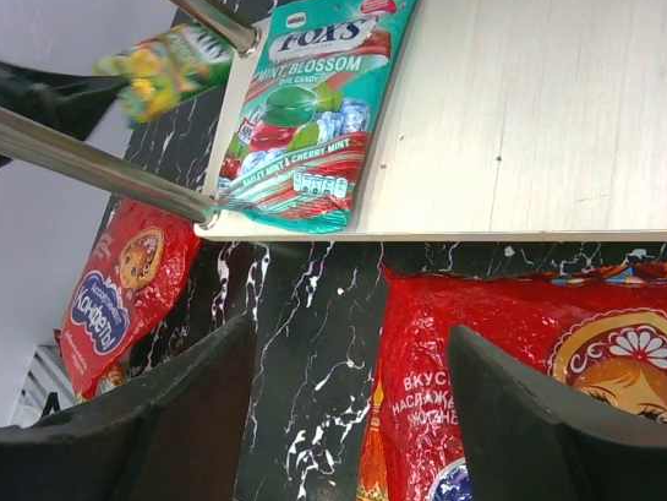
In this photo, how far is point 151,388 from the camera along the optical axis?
92 mm

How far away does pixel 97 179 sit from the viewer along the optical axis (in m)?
0.332

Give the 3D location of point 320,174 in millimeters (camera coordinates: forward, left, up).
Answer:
(297, 8, 46)

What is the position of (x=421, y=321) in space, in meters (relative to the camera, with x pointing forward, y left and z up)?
(0.270, -0.050, -0.040)

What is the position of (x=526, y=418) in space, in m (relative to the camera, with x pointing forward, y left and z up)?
(0.079, -0.033, -0.029)

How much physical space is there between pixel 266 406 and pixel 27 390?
0.520 metres

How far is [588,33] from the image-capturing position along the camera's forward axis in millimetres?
234

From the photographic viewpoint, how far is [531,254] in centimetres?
28.7

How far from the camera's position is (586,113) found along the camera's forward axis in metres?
0.224

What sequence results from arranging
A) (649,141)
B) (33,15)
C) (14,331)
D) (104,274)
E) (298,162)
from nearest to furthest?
(649,141), (298,162), (104,274), (33,15), (14,331)

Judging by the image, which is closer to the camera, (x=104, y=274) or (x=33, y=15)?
(x=104, y=274)

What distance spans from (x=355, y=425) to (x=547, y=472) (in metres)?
0.283

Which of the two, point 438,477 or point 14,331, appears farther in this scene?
point 14,331

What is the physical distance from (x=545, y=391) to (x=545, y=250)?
21.5 centimetres

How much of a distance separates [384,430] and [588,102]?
20.2 centimetres

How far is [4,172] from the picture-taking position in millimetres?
646

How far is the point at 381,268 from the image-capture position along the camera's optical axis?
0.358 metres

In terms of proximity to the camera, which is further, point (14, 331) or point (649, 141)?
point (14, 331)

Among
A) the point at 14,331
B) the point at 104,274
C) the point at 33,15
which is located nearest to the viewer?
the point at 104,274

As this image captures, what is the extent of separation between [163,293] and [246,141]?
19.6 centimetres

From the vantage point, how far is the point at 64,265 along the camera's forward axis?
0.729m

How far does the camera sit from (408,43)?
0.310m

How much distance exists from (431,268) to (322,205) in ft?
0.300
